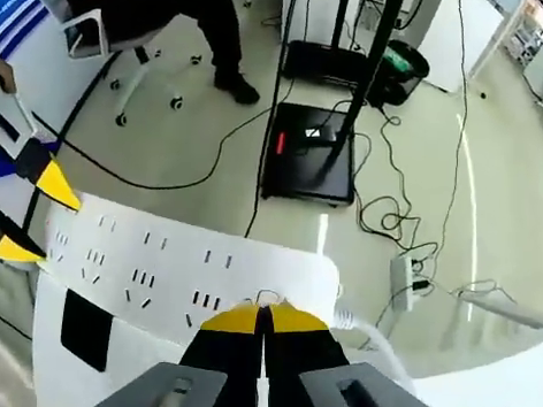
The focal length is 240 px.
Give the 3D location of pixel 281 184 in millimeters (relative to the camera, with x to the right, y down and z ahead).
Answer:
(37, -72, 912)

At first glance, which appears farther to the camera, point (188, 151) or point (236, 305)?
point (188, 151)

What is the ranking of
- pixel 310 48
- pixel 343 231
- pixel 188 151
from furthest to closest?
1. pixel 310 48
2. pixel 188 151
3. pixel 343 231

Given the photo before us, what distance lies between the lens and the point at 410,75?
0.905 m

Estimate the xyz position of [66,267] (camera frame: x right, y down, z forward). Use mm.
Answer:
(-147, 48, 123)

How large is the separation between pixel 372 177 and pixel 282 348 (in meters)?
1.022

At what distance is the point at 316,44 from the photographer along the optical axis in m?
1.140

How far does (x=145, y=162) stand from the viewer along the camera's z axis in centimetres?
100.1

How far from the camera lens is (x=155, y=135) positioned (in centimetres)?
104.6

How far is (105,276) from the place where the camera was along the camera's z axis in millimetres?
124

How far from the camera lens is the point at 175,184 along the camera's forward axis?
967 millimetres

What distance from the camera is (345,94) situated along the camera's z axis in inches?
44.48

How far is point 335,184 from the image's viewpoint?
905mm

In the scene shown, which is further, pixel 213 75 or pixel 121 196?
pixel 213 75

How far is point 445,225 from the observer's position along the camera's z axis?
908mm

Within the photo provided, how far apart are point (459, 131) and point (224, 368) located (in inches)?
64.02

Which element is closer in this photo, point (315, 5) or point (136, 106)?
point (315, 5)

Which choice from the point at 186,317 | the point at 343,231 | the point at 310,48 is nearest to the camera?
the point at 186,317

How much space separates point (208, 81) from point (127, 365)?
1.312 meters

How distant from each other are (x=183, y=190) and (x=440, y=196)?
3.859 ft

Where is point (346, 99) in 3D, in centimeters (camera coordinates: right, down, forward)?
(39.0, -53.0, 111.7)

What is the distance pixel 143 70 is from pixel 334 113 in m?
1.088

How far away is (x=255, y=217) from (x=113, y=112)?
1041 millimetres
